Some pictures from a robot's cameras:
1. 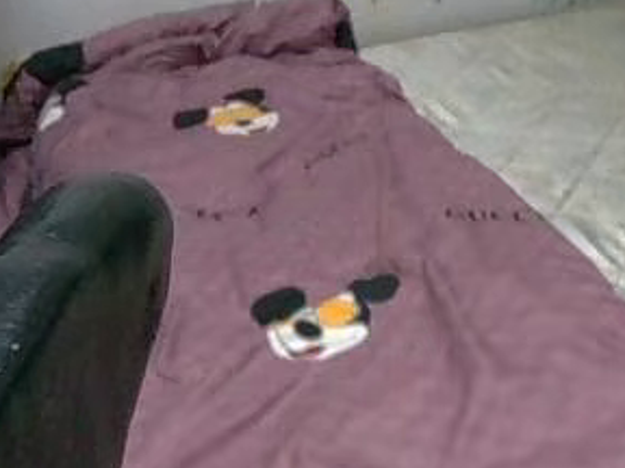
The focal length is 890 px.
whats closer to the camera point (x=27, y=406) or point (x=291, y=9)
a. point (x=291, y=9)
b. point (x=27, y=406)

b. point (x=27, y=406)

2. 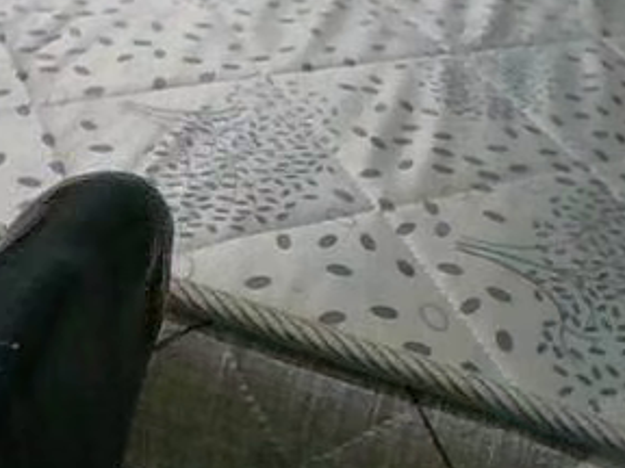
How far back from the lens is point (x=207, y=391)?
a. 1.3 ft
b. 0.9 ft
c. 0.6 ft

b. 0.9 ft

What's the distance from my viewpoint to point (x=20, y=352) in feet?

0.2 ft

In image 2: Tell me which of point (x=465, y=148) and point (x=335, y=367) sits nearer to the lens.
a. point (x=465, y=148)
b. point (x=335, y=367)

b. point (x=335, y=367)

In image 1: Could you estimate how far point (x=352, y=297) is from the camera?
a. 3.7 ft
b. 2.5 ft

b. 2.5 ft

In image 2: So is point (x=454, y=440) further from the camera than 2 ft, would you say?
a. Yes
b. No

b. No

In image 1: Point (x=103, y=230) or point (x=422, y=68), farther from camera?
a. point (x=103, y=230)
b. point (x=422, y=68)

b. point (x=422, y=68)

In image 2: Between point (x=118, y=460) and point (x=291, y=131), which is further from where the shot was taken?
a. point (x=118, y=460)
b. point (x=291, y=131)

b. point (x=291, y=131)

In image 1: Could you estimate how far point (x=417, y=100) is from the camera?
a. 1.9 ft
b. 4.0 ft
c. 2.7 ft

b. 4.0 ft

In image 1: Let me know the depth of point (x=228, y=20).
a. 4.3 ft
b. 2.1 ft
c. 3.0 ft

a. 4.3 ft

